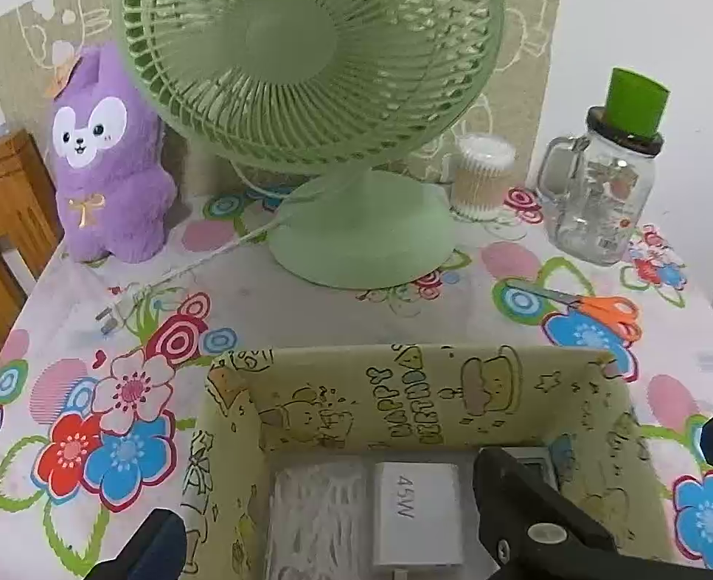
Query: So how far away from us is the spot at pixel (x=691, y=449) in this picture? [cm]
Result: around 25.4 cm
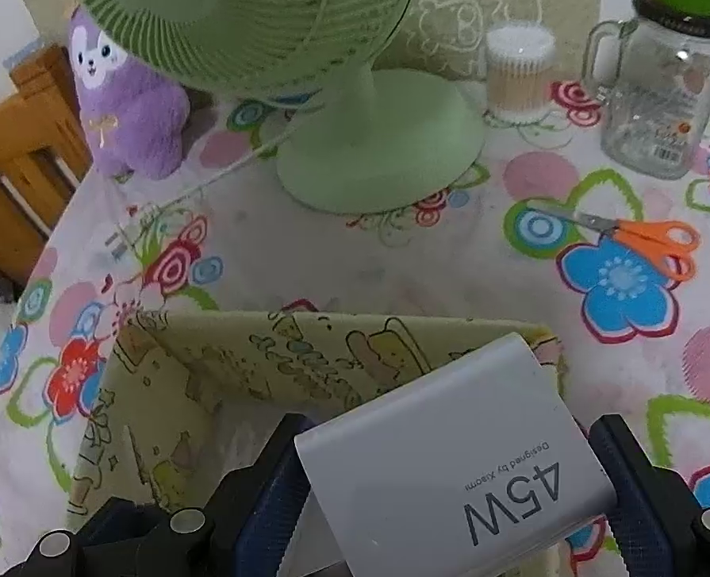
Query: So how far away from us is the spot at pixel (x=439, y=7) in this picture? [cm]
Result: around 37.9 cm
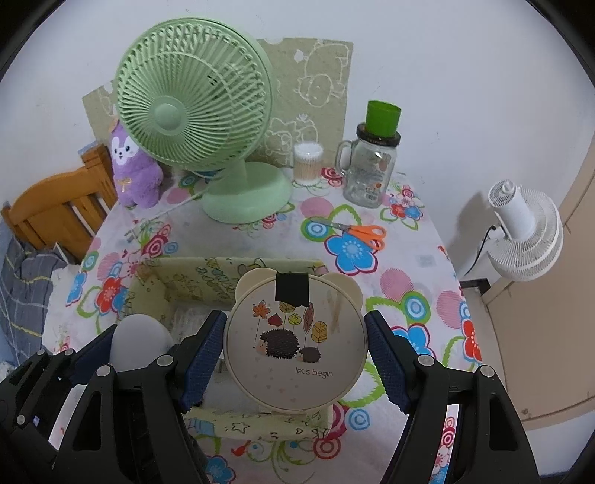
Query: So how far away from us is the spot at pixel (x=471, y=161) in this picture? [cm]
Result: around 44.3 cm
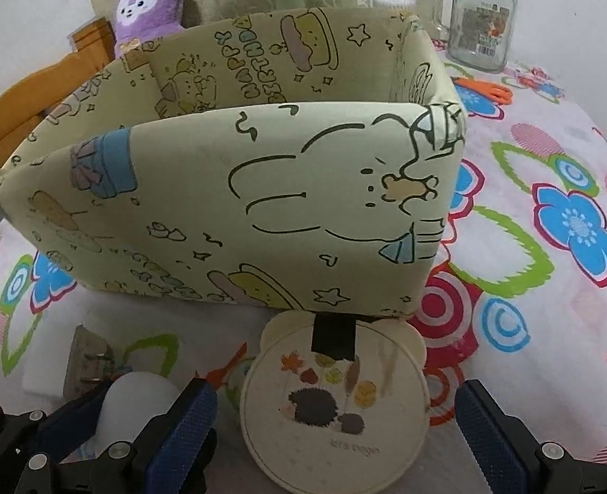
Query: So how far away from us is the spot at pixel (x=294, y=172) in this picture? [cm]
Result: around 7.4 cm
